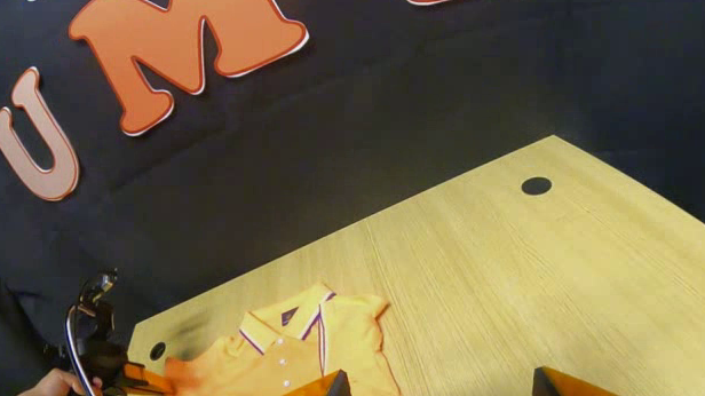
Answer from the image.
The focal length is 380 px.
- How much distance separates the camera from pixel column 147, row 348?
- Estimated at 69.0 centimeters.
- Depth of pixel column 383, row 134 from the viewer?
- 62.9 centimeters.
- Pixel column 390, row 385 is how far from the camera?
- 37.5 centimeters from the camera.
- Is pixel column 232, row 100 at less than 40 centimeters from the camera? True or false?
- false
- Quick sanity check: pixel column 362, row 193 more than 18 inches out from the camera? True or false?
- true
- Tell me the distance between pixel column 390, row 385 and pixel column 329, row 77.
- That's roughly 50.5 centimeters.
